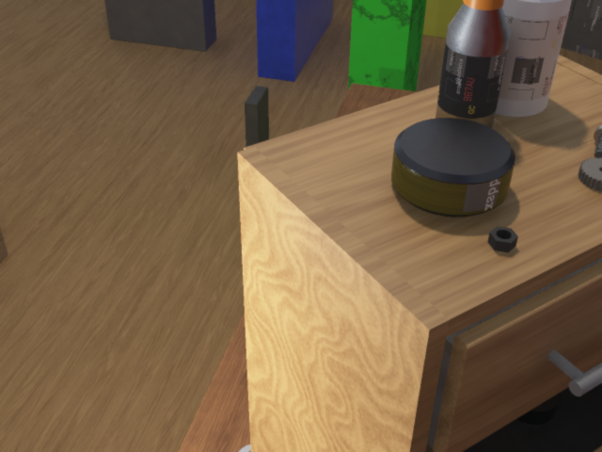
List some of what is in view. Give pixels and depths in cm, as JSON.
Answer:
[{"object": "nut", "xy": [502, 239], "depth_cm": 49.8}]

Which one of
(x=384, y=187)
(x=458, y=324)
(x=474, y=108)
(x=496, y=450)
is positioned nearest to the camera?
(x=458, y=324)

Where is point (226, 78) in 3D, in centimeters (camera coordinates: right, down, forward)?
(-35.4, -69.6, 361.6)

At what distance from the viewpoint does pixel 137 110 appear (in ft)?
11.030

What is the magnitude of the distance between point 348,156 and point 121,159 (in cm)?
257.7

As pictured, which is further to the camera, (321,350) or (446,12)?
(446,12)

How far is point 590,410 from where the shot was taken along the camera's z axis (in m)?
0.729

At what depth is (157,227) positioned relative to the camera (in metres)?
2.701

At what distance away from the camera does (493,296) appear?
0.467 m

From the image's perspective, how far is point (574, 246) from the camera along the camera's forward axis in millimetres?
507

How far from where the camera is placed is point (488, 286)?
474mm

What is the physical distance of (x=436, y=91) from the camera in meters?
0.678

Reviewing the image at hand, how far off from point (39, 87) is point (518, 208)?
10.955 ft

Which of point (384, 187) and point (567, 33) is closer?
point (384, 187)

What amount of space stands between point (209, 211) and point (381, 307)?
7.650 feet

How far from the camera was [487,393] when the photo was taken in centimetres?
50.6

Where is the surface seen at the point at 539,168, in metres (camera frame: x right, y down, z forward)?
(0.181, -0.044, 0.581)

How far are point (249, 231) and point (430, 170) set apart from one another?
0.174m
